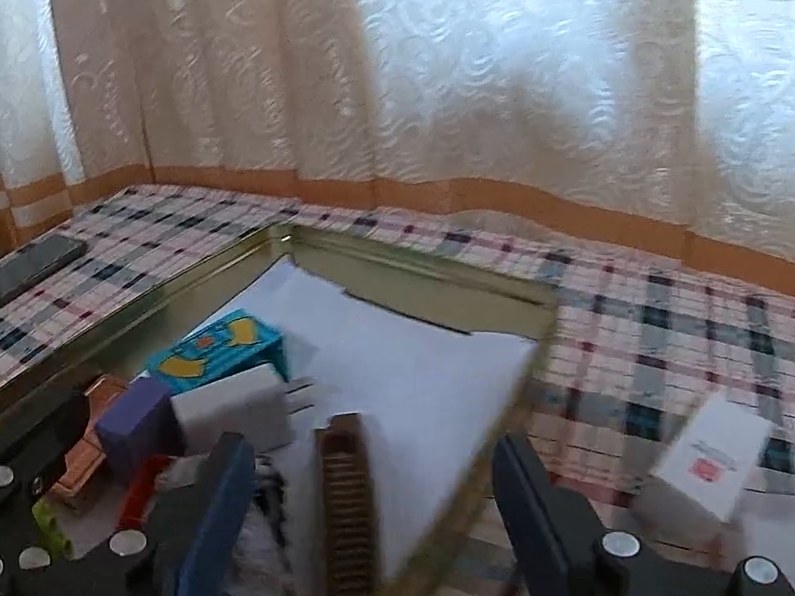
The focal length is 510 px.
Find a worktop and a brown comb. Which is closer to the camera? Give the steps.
Worktop: pixel (779, 369), depth ~ 25.5 cm
Brown comb: pixel (349, 526), depth ~ 17.6 cm
Depths: 17.6 < 25.5
Closer to the camera: brown comb
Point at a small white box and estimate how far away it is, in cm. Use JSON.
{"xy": [708, 457], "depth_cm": 17.9}
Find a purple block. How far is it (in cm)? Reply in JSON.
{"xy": [138, 423], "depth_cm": 19.0}
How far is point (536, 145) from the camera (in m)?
0.392
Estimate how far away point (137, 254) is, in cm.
43.0
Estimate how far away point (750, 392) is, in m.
0.242
